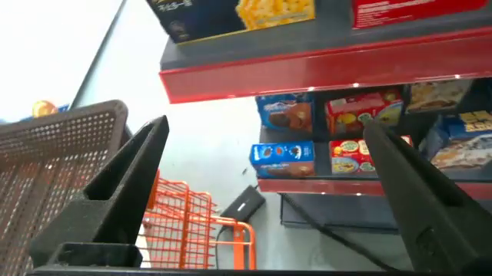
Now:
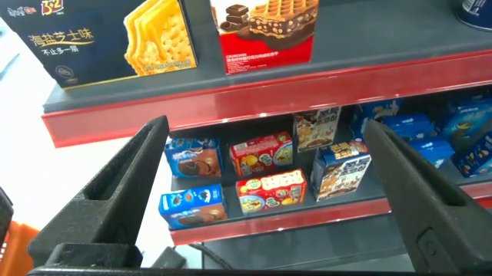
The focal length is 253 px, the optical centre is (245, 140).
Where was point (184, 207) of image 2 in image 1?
[274, 160]
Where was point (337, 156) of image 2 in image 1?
[469, 128]
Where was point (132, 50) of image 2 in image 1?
[245, 1]
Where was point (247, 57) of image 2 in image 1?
[388, 6]
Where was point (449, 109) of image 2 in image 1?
out of view
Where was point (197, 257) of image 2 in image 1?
[276, 199]
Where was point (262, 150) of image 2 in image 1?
[363, 109]
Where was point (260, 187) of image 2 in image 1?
[357, 150]
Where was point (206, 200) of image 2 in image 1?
[296, 156]
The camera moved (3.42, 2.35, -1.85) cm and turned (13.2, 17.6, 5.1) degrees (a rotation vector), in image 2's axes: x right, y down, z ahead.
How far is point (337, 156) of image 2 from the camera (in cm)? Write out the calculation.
Match in image 1: (469, 128)
Lens distortion: small
Without the rotation = (469, 128) rotated by (-13.2, -17.6, -5.1) degrees = (359, 171)
Parallax in x = 359 - 337 = 22 px
Pixels from centre = 359 - 245 = 114 px
Depth = (focal length * move right - pixels from centre * move ahead) / parallax = (253 * 3.42 - 114 * (-1.85)) / 22 = (865.26 - (-210.9)) / 22 = 1076.16 / 22 = 48.9 cm
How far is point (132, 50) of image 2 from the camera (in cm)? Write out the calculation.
Match in image 1: (245, 1)
Lens distortion: small
Without the rotation = (245, 1) rotated by (-13.2, -17.6, -5.1) degrees = (159, 68)
Parallax in x = 159 - 132 = 27 px
Pixels from centre = 159 - 245 = -86 px
Depth = (focal length * move right - pixels from centre * move ahead) / parallax = (253 * 3.42 - (-86) * (-1.85)) / 27 = (865.26 - 159.1) / 27 = 706.16 / 27 = 26.2 cm
